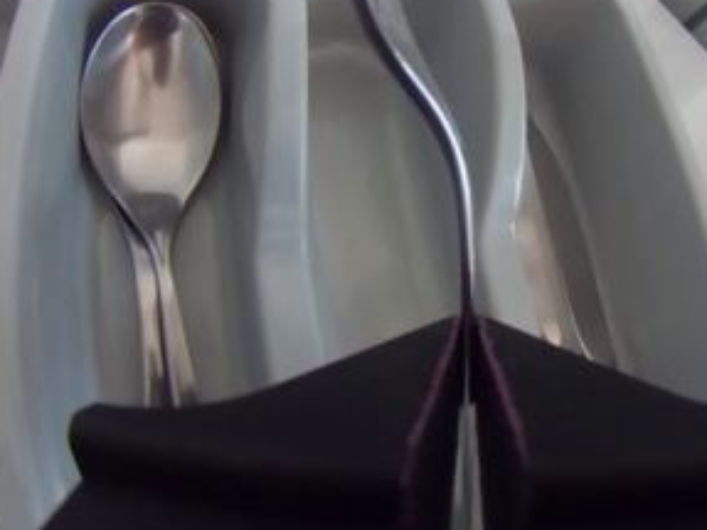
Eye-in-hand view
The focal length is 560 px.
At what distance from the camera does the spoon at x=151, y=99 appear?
5.7 in
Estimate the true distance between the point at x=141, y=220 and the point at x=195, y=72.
1.7 in
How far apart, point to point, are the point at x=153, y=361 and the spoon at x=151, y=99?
2.7 in
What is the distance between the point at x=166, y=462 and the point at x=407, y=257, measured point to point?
5.4 in
